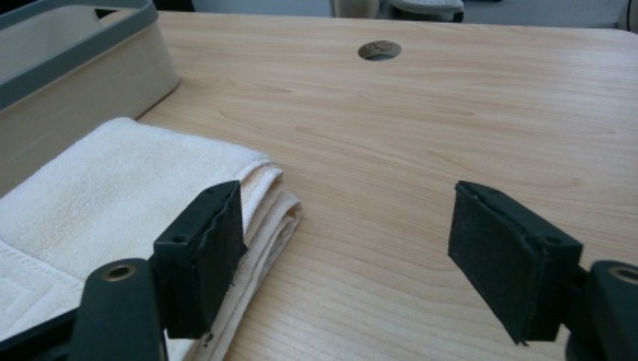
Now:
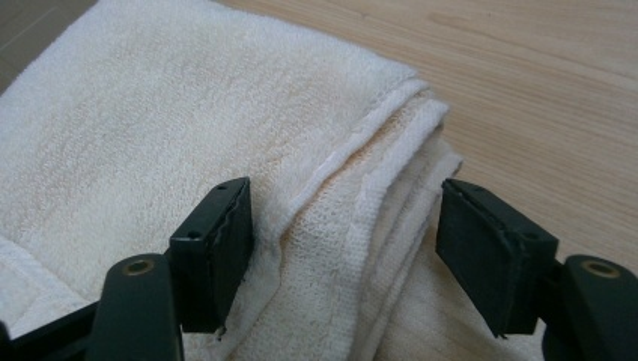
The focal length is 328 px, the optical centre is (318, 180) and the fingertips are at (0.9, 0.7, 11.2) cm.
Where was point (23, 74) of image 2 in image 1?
[47, 165]
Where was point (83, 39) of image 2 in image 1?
[88, 148]
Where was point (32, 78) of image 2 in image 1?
[54, 168]
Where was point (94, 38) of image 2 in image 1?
[94, 147]
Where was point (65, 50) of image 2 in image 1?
[76, 153]
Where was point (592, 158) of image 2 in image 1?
[372, 197]
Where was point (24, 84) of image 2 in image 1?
[48, 171]
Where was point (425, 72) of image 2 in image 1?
[292, 159]
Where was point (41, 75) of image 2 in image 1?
[60, 166]
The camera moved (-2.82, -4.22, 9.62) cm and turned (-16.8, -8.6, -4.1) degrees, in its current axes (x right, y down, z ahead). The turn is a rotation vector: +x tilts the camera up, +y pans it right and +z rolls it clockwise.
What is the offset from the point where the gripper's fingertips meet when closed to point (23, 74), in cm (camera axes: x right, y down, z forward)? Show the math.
Match in image 1: (47, 165)
Lens distortion: small
Without the rotation = (47, 165) rotated by (16.8, 8.6, 4.1) degrees = (113, 54)
Disparity in x = 113 − 23 = 90 px
Pixels from centre = 113 − 318 = -205 px
Depth = (focal length × move right − pixels from centre × move ahead) ÷ disparity = (328 × (-2.82) − (-205) × 9.62) ÷ 90 = (-924.96 − (-1972.1)) ÷ 90 = 1047.14 ÷ 90 = 11.6 cm
Right of the camera = (x − centre x) × depth ÷ focal length = (23 − 318) × 11.6 ÷ 328 = -10.4 cm
Down from the camera = (y − centre y) × depth ÷ focal length = (74 − 180) × 11.6 ÷ 328 = -3.7 cm
Offset = (right, down, depth) − fingertips = (-10.4, -3.7, 11.6) − (0.9, 0.7, 11.2) = (-11.3, -4.4, 0.4) cm
Between the fingers? no
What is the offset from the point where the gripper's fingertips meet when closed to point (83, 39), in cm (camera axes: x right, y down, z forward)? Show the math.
Match in image 1: (88, 148)
Lens distortion: small
Without the rotation = (88, 148) rotated by (16.8, 8.6, 4.1) degrees = (147, 38)
Disparity in x = 147 − 83 = 64 px
Pixels from centre = 147 − 318 = -171 px
Depth = (focal length × move right − pixels from centre × move ahead) ÷ disparity = (328 × (-2.82) − (-171) × 9.62) ÷ 64 = (-924.96 − (-1645.02)) ÷ 64 = 720.06 ÷ 64 = 11.3 cm
Right of the camera = (x − centre x) × depth ÷ focal length = (83 − 318) × 11.3 ÷ 328 = -8.1 cm
Down from the camera = (y − centre y) × depth ÷ focal length = (39 − 180) × 11.3 ÷ 328 = -4.9 cm
Offset = (right, down, depth) − fingertips = (-8.1, -4.9, 11.3) − (0.9, 0.7, 11.2) = (-9.0, -5.6, 0.1) cm
Between the fingers? no
